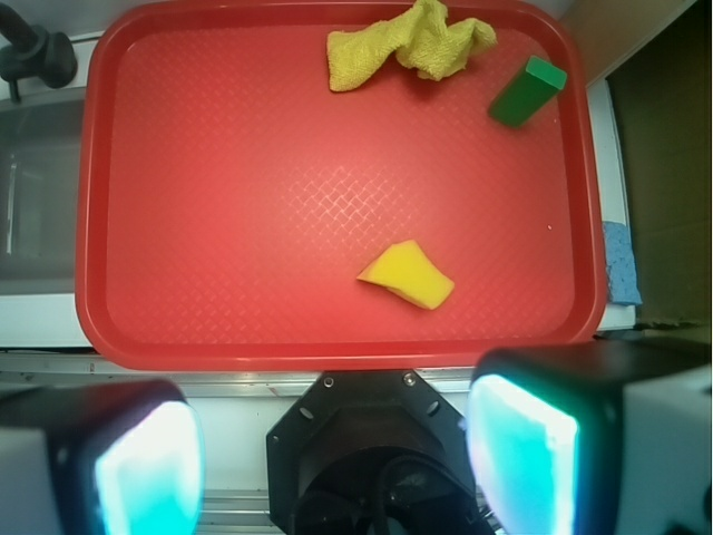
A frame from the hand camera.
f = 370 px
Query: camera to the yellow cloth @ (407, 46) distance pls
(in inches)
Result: 10.6 inches
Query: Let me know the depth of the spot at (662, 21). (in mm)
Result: 209 millimetres
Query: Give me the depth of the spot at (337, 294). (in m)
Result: 0.287 metres
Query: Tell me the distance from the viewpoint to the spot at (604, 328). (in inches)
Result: 11.7 inches
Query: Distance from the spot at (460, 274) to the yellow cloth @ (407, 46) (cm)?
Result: 17.9 centimetres
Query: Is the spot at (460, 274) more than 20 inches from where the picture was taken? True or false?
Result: False
